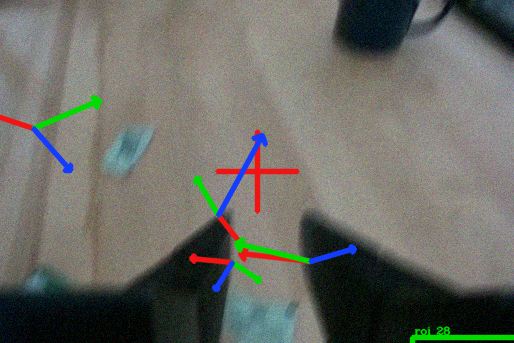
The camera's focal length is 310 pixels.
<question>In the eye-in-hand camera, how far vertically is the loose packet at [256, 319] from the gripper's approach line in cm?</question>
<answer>Roughly 11.0 cm down.</answer>
